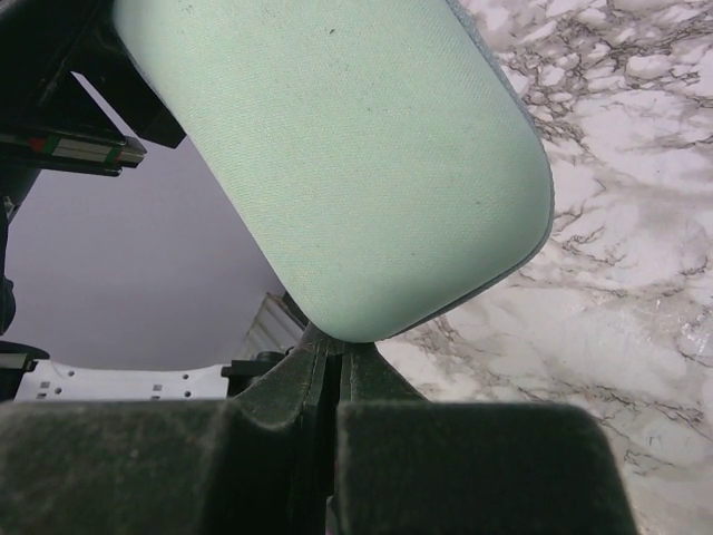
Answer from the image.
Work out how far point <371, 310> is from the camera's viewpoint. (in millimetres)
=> 98 mm.
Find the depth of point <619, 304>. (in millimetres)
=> 330 mm.
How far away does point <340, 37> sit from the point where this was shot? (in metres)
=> 0.087 m.
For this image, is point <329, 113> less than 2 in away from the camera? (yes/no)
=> No.
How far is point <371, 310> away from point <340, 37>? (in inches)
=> 2.2 in.
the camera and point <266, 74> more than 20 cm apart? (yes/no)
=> No.
